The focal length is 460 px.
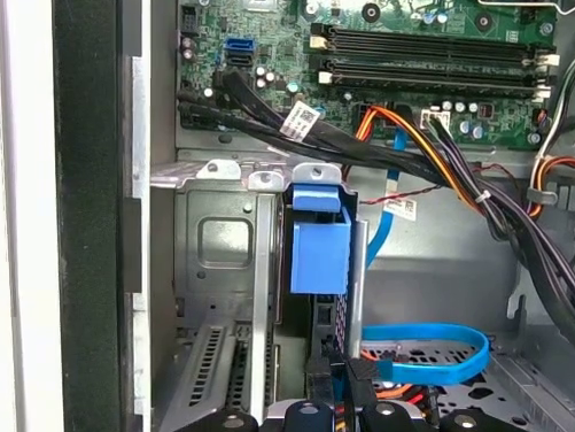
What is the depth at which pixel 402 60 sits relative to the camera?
0.944ft

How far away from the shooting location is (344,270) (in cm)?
16.7

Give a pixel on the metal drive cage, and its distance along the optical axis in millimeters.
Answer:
[220,267], 323 millimeters

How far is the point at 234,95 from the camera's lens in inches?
9.55

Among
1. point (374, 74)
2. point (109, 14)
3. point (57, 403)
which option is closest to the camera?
point (109, 14)

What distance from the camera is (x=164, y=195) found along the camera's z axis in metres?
0.279

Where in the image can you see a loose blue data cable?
[436, 373]

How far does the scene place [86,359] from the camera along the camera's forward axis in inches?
6.00

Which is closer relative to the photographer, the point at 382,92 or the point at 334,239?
the point at 334,239

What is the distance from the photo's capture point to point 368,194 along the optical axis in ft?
0.867

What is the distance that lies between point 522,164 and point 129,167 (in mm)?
271

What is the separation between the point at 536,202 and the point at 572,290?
77 millimetres

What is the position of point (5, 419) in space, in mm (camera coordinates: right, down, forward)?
(-93, 67, 155)

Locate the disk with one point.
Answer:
(319, 249)

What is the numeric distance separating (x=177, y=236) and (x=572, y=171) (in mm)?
256

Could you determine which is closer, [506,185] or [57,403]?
[57,403]

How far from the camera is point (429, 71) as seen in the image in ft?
0.934

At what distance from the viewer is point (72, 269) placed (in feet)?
0.483

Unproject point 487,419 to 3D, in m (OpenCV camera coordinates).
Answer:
(0.047, 0.048, 0.104)

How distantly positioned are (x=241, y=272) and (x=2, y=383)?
0.597 feet
